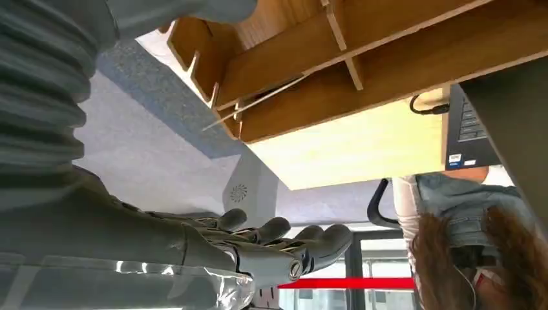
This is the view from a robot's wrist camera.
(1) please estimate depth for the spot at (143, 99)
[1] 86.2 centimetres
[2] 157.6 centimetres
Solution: [2]
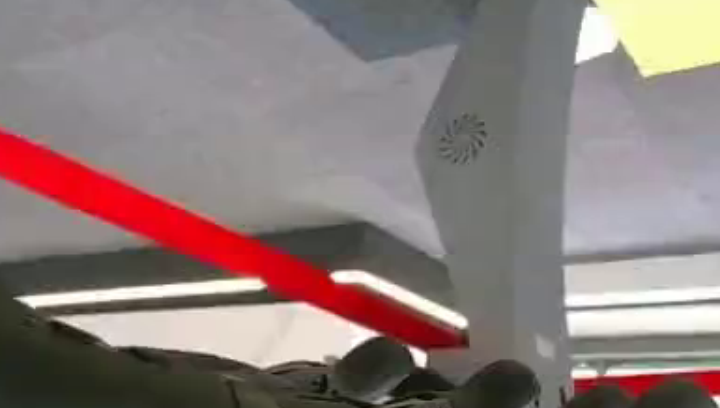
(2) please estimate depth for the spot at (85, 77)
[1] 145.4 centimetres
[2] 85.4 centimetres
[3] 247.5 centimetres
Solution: [3]
